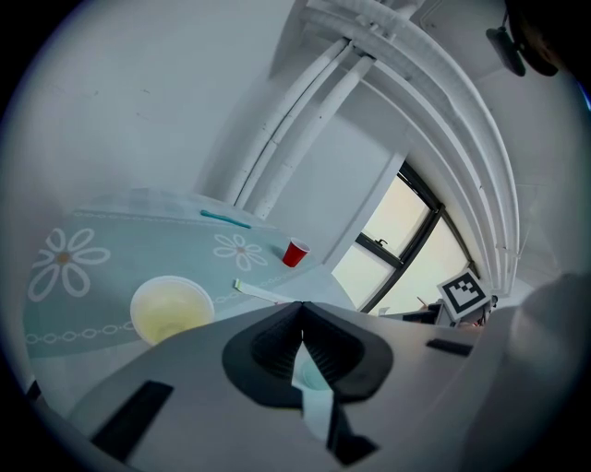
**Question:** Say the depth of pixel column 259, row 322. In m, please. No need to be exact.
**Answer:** 0.07 meters.

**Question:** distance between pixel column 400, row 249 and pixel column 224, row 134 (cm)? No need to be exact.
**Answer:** 196 centimeters.

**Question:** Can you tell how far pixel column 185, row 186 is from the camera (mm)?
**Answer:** 658 millimeters.

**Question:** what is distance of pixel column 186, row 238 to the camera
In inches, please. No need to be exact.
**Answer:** 10 inches.

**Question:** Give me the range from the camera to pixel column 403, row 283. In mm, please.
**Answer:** 1502 millimeters.

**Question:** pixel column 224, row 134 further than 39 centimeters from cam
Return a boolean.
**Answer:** True

